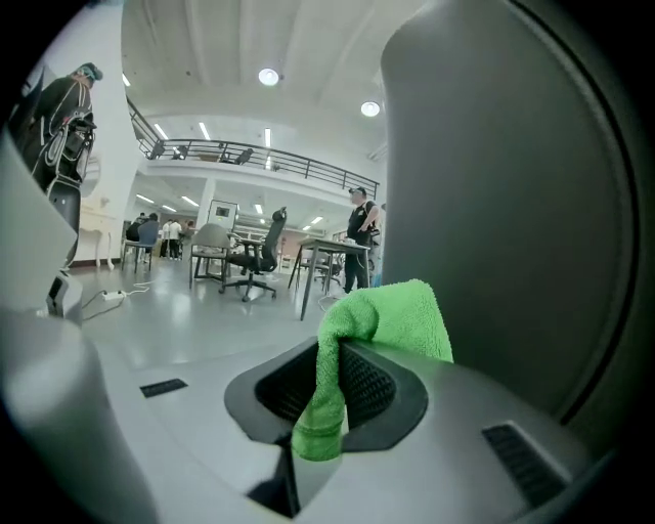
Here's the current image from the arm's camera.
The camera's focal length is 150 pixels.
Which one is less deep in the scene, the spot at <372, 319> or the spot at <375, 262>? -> the spot at <372, 319>
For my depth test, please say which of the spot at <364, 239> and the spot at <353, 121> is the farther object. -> the spot at <353, 121>
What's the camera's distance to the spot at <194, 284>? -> 1.75 m
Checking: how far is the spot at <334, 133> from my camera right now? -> 4.59 m
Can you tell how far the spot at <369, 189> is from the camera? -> 5.23 m
